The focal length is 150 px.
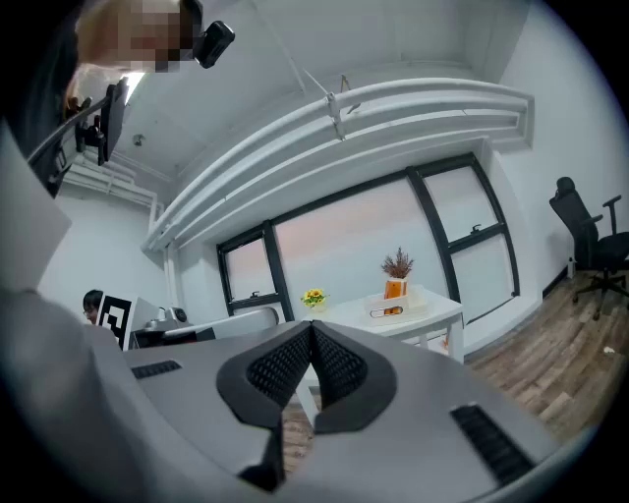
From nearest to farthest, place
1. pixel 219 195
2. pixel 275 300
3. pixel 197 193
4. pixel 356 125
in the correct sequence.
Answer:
pixel 356 125, pixel 197 193, pixel 219 195, pixel 275 300

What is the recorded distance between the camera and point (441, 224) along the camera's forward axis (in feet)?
3.747

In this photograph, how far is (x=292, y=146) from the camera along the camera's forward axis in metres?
1.018

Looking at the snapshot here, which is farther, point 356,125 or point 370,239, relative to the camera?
point 370,239

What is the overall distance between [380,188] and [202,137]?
241.5 cm

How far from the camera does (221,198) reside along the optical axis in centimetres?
133.1

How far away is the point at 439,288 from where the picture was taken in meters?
1.159

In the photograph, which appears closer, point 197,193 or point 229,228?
point 197,193

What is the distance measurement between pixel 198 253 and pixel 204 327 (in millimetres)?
2250

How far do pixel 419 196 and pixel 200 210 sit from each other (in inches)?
90.19

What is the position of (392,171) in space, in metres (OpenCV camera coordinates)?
(0.789, -0.789, 1.305)

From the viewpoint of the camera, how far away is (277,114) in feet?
4.463

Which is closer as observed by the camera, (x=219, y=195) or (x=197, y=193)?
(x=197, y=193)

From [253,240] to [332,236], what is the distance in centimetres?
99.9

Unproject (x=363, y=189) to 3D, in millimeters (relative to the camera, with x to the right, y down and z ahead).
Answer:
(503, -625, 1442)

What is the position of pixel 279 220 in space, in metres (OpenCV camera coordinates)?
(-0.417, -0.339, 1.712)

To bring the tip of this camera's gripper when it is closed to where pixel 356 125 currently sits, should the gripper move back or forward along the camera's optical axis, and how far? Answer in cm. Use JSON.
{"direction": "forward", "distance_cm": 81.2}

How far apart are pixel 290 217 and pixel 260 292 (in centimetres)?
97.8

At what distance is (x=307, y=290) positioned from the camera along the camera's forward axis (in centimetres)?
157.4

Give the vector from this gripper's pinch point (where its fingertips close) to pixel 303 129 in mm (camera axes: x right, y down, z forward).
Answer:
(-80, -955, 829)

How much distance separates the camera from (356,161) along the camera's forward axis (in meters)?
1.175

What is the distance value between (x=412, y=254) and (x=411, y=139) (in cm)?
111.7

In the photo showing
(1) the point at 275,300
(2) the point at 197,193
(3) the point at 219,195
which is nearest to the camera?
(2) the point at 197,193

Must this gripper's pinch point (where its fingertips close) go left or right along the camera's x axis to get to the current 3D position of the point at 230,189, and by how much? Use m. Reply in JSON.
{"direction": "left", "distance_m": 0.801}

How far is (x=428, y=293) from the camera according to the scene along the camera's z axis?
0.683 m

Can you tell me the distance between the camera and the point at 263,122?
1.406 m

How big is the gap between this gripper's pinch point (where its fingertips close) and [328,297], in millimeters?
1466
